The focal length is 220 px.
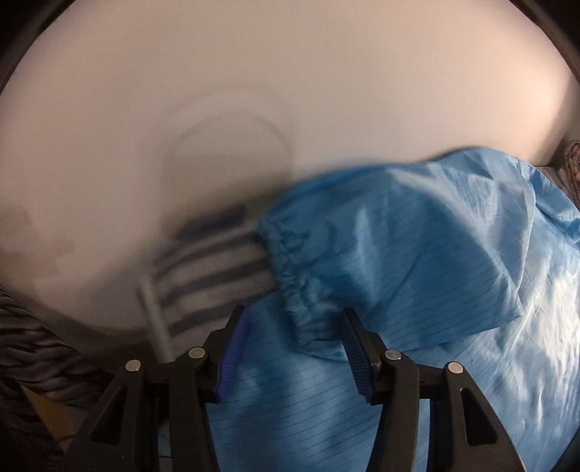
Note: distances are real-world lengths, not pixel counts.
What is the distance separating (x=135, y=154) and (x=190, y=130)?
4.5cm

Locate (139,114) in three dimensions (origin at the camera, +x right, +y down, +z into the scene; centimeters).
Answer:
(-9.9, -8.9, 9.8)

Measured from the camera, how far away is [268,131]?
0.152m

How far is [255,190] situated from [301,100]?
9.1 centimetres

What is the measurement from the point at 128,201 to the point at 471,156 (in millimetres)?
414

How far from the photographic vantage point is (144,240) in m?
0.192

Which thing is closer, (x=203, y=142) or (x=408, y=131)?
(x=203, y=142)

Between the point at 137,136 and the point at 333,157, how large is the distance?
0.167m

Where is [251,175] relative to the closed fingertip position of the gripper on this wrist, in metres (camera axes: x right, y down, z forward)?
(-0.037, -0.102, 0.053)

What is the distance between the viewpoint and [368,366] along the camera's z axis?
69 mm

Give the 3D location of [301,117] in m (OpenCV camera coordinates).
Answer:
(0.006, -0.103, 0.148)

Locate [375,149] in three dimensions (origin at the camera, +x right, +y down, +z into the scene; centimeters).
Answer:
(8.4, -10.4, 20.0)

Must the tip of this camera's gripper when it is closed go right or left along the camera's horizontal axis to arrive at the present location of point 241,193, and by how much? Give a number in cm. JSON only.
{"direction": "left", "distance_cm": 4.8}

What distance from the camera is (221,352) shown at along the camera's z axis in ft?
0.245

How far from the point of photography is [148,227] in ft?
0.603

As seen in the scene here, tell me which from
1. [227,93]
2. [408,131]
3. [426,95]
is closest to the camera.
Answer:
[227,93]

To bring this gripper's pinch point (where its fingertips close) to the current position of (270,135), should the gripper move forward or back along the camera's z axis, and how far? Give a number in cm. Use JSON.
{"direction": "forward", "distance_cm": 2.6}

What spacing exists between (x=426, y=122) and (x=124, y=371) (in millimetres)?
301

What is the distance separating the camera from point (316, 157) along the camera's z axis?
0.617 feet

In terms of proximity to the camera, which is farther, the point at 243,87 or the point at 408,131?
the point at 408,131

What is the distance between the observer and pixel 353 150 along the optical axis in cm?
19.3

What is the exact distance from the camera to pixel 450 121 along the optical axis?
181 mm

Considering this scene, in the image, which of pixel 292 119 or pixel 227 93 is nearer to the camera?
pixel 227 93

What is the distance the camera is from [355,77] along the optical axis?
4.94 inches

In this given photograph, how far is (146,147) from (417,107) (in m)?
0.239

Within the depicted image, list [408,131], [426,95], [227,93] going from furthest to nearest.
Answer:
[408,131], [426,95], [227,93]

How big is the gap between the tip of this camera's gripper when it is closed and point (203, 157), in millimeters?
131
